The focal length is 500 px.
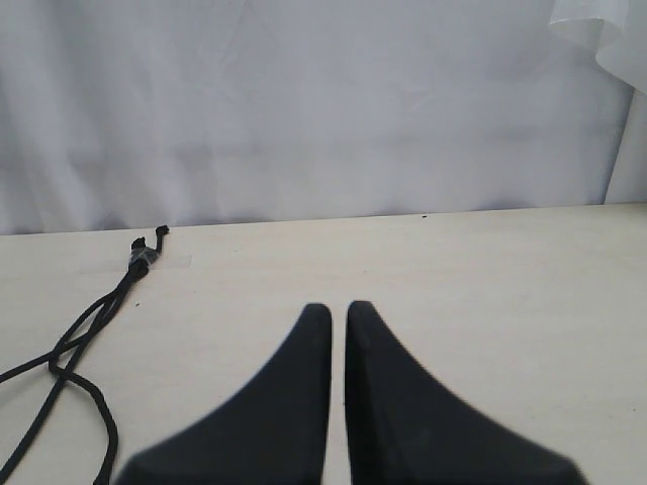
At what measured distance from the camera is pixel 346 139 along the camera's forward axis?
70.7 cm

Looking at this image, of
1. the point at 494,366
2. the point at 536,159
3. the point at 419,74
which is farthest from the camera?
the point at 536,159

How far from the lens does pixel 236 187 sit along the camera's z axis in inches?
29.06

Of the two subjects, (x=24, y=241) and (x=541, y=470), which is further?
(x=24, y=241)

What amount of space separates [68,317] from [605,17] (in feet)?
2.302

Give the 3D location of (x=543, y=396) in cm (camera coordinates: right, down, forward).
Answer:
(17.8, 14.0, 40.6)

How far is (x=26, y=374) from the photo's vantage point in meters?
0.464

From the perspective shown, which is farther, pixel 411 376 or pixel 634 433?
pixel 634 433

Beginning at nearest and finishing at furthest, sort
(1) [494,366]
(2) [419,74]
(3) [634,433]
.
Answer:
(3) [634,433] < (1) [494,366] < (2) [419,74]

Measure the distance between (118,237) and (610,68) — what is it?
709 millimetres

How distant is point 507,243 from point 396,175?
0.181m

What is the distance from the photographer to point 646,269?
1.900 ft

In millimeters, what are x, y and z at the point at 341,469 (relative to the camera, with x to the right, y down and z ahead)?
(13, 173, 353)

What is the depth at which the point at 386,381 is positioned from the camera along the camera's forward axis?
0.262 feet

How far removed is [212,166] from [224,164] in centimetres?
1.8

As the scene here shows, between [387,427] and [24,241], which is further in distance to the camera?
[24,241]

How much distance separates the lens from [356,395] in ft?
0.308

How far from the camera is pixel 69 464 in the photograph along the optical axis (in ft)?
1.210

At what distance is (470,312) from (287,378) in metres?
0.468

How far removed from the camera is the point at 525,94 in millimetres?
683

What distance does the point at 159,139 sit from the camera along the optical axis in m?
0.706

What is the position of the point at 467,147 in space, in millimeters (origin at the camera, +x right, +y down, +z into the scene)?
(208, -110, 715)

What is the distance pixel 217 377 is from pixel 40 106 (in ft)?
1.562
